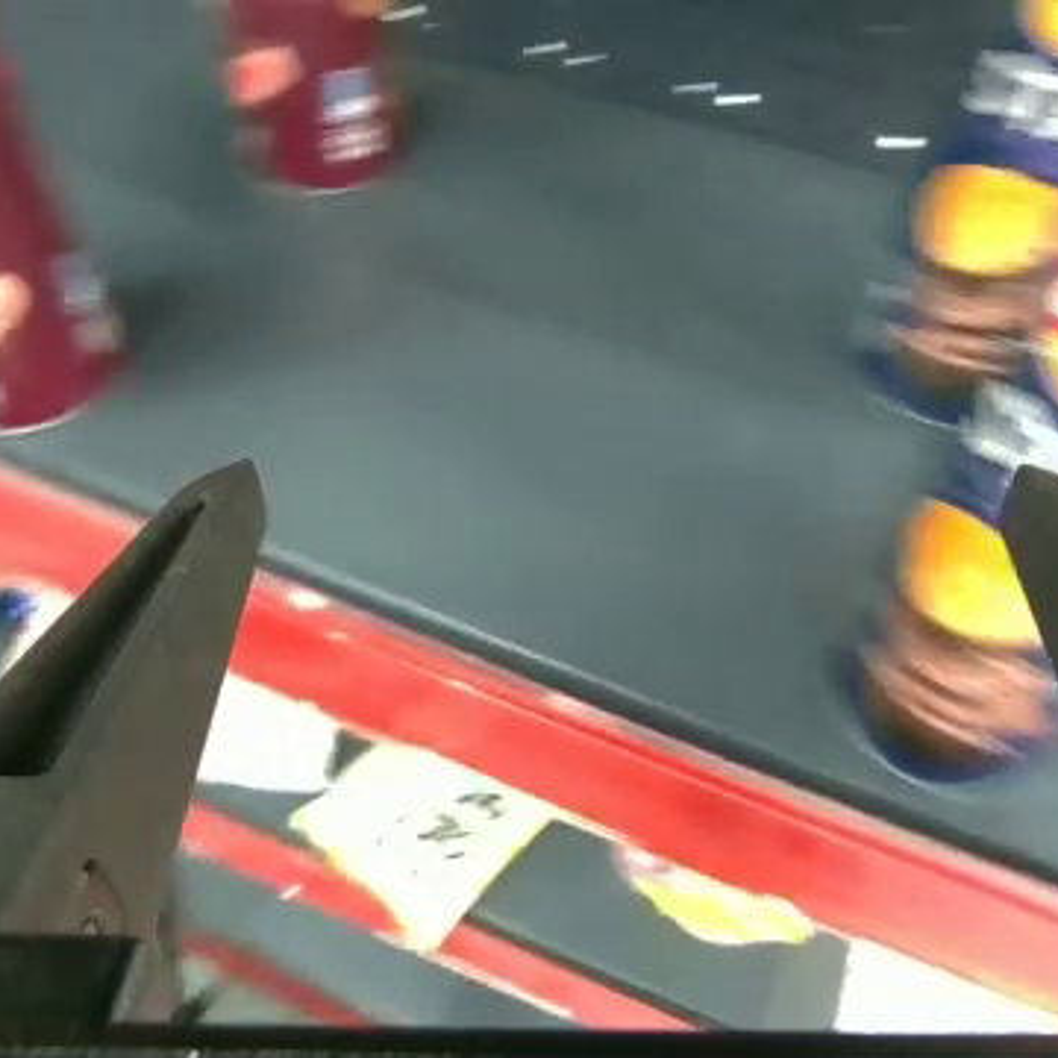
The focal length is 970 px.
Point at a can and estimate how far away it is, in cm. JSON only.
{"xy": [307, 72], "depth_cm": 35.9}
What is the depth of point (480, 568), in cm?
29.4
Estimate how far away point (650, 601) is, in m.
0.290
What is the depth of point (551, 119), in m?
0.443
